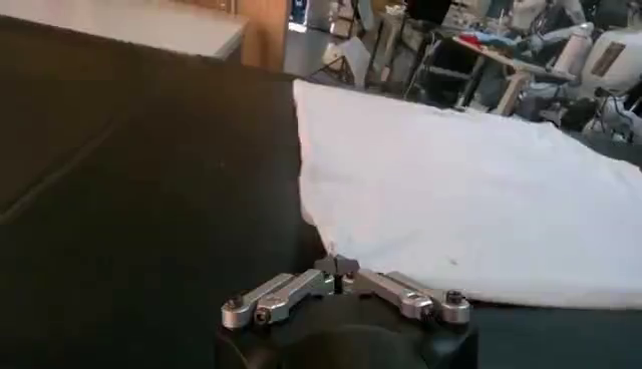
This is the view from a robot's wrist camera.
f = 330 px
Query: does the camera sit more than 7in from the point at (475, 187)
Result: Yes.
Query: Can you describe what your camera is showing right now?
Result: A white cloth is spread over a dark surface, and my metal gripper is at its near left corner. Behind it is a cluttered room with tables and assorted equipment, and a pale tabletop is at the upper left.
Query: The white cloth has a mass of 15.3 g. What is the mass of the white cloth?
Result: 15.3 g
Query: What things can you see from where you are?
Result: I can see a white cloth, a dark surface, my gripper, a pale tabletop, and cluttered tables and equipment in the background.
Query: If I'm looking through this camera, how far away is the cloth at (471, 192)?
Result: 15.7in.
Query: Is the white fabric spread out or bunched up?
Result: It is spread out mostly flat.
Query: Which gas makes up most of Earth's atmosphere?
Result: Nitrogen
